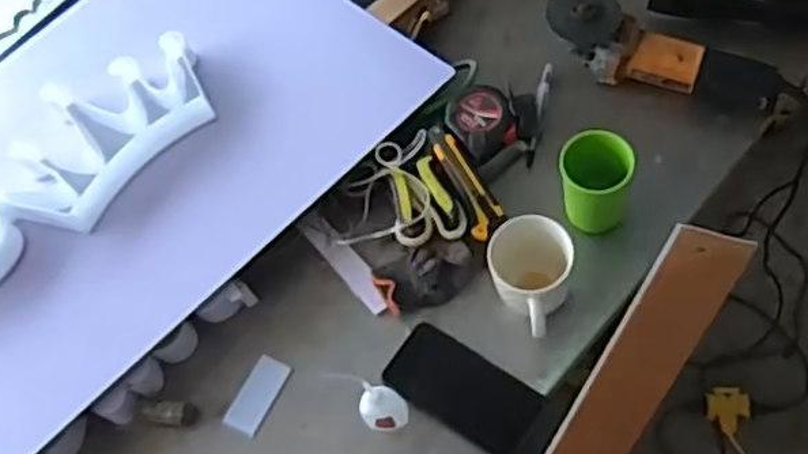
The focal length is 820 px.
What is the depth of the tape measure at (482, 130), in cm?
97.7
